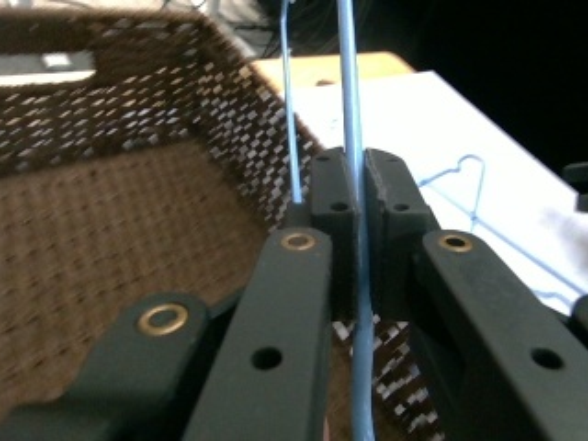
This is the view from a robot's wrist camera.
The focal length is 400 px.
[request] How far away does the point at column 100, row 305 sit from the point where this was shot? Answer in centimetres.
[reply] approx. 26.8cm
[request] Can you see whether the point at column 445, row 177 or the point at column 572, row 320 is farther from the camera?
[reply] the point at column 445, row 177
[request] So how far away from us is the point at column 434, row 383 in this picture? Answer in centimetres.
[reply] approx. 7.5cm
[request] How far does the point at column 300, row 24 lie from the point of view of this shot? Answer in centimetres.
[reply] approx. 189.9cm
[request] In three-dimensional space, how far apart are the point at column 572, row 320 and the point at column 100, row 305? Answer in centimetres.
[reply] approx. 27.2cm
